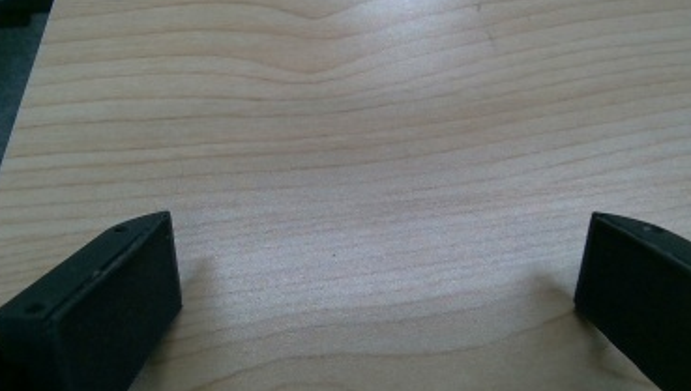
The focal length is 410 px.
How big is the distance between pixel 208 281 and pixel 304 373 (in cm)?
3.1

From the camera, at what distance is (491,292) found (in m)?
0.096

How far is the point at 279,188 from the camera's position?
0.108m

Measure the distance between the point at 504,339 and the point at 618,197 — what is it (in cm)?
5.2

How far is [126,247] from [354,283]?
5.0 cm

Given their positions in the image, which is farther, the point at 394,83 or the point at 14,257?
the point at 394,83

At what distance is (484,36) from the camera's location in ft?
0.445

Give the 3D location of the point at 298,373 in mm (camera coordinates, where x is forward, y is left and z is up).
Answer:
(87, 10, -39)

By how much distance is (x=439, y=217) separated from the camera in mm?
105

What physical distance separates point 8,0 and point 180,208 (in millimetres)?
1300

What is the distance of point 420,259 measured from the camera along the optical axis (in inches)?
3.93

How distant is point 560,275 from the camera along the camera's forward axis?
9.8 cm

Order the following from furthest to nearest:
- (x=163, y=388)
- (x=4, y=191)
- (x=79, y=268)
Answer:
(x=4, y=191), (x=163, y=388), (x=79, y=268)

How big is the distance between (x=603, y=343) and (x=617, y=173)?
48 millimetres

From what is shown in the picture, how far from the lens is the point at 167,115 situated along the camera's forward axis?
119 mm

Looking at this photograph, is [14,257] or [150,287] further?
[14,257]

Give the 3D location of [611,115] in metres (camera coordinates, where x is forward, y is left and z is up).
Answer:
(0.121, -0.079, 0.024)

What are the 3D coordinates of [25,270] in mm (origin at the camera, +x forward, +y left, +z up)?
(97, 78, -18)

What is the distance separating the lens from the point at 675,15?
141 mm

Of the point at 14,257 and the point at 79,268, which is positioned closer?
the point at 79,268

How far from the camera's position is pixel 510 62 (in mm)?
130

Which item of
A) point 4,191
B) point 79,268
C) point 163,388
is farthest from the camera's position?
point 4,191

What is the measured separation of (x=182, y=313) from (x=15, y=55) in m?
1.181
